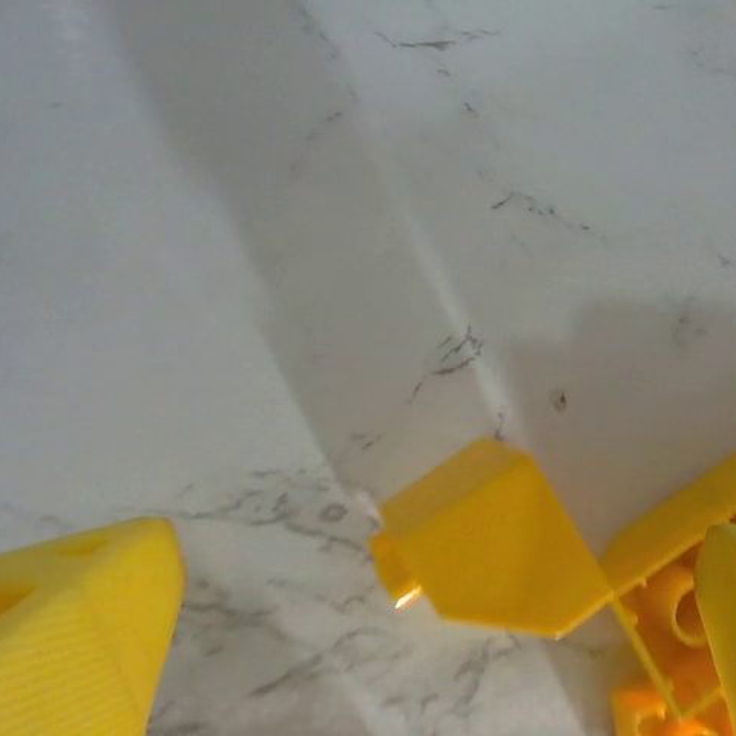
(1) how far forward along the tool axis is the yellow sloped brick located at (482, 537) relative to the finger tips
Solution: About 8 mm.
(2) Are the gripper and the yellow sloped brick located at (482, 537) aligned to within 20 mm? Write 1 for yes and 0 for no.
Solution: 1
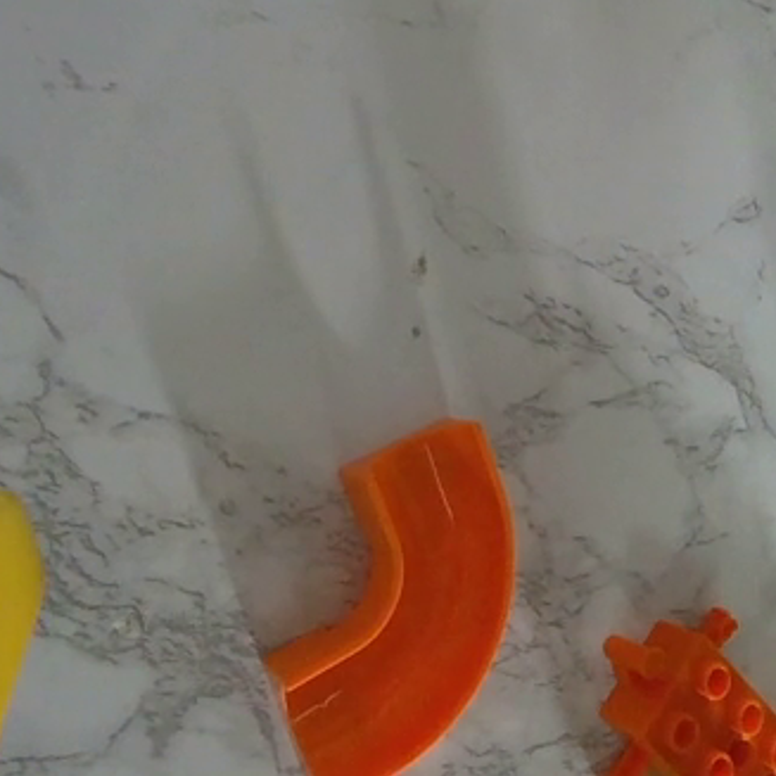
(3) how far forward along the tool axis is the orange studded plate located at (734, 732) relative to the finger tips
Solution: About 83 mm.
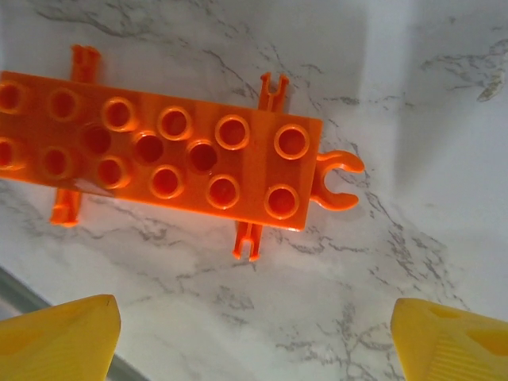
(4) how far forward along the tool axis is the flat orange studded lego plate located at (159, 151) relative to the finger tips
Solution: About 19 mm.
